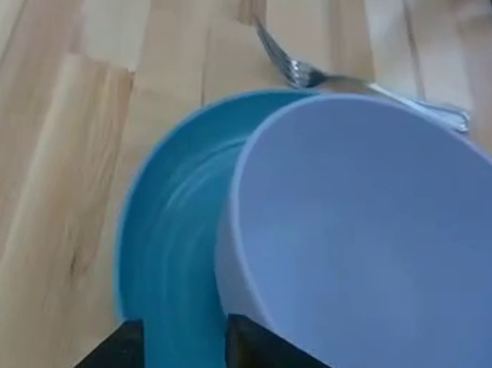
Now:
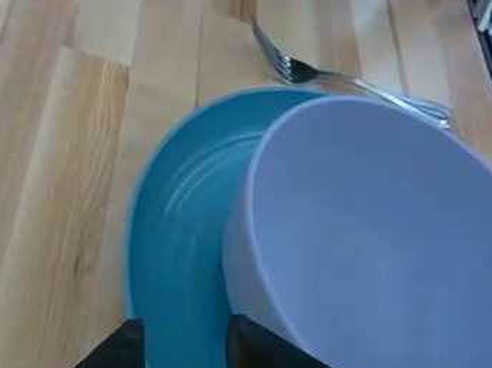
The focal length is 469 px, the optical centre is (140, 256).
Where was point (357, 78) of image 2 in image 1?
[370, 82]
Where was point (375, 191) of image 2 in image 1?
[379, 193]
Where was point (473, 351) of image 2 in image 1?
[480, 359]
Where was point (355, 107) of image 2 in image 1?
[354, 105]
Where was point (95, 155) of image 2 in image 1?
[97, 157]
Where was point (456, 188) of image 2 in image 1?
[463, 189]
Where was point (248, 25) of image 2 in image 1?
[254, 29]
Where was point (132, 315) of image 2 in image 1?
[120, 313]
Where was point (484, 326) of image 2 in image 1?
out of view
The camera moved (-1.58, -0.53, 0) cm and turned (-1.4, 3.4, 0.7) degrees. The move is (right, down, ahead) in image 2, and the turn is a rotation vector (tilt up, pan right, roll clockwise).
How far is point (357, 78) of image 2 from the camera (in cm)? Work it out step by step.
Match in image 1: (370, 82)
Lens distortion: small
With the camera's turn undone = (370, 82) rotated by (1.4, -3.4, -0.7) degrees = (336, 71)
Parallax in x = 336 − 357 = -21 px
Pixels from centre = 336 − 140 = 196 px
Depth = (focal length × move right − pixels from centre × move ahead) / parallax = (469 × (-1.58) − 196 × 0) / (-21) = (-741.02 − 0) / (-21) = -741.02 / (-21) = 35.3 cm
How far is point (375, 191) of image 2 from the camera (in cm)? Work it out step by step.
Match in image 1: (379, 193)
Lens distortion: small
With the camera's turn undone = (379, 193) rotated by (1.4, -3.4, -0.7) degrees = (345, 181)
Parallax in x = 345 − 375 = -30 px
Pixels from centre = 345 − 140 = 205 px
Depth = (focal length × move right − pixels from centre × move ahead) / parallax = (469 × (-1.58) − 205 × 0) / (-30) = (-741.02 − 0) / (-30) = -741.02 / (-30) = 24.7 cm
